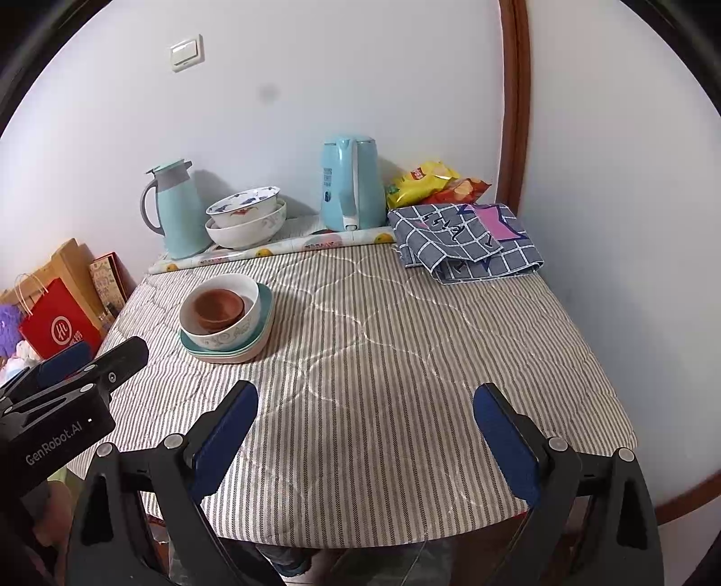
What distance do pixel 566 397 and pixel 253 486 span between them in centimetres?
38.7

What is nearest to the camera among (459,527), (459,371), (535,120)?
(459,527)

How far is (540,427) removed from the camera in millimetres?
256

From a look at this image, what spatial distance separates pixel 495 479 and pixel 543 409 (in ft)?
0.36

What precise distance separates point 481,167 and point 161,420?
2.909 feet

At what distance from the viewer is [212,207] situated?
0.56 metres

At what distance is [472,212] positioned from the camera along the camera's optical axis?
49.8 cm

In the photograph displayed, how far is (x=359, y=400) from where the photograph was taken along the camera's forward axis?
12.06 inches

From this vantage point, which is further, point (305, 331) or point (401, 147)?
point (401, 147)

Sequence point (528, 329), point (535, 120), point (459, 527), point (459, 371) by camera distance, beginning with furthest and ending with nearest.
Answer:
1. point (535, 120)
2. point (528, 329)
3. point (459, 371)
4. point (459, 527)

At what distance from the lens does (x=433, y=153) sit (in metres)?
0.62

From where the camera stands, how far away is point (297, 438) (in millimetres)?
272

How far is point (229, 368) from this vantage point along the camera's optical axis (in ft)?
1.12

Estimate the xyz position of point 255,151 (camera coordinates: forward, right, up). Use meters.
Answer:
(0.575, -0.273, 0.387)

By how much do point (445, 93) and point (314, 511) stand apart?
0.82 metres

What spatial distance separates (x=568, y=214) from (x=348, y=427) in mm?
600

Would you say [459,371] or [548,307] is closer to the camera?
[459,371]

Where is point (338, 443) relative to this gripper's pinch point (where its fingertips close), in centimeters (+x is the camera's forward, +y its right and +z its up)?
(13.9, -2.9, -10.7)

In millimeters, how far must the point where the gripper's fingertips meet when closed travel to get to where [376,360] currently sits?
221

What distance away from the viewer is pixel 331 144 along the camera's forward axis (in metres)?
0.49

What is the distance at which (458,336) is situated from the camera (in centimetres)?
36.8

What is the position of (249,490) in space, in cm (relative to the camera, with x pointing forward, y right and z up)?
(22.5, -12.0, -19.2)

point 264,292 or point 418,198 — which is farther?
point 418,198

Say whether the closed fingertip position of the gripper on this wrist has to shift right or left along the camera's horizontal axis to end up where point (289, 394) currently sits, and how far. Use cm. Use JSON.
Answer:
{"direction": "left", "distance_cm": 9.1}

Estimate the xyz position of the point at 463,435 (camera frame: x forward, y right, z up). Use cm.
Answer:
(26.6, 10.7, -13.9)

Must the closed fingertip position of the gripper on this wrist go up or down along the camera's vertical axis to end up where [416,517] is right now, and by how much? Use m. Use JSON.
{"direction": "down", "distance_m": 0.164}

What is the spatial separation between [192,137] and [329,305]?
0.59m
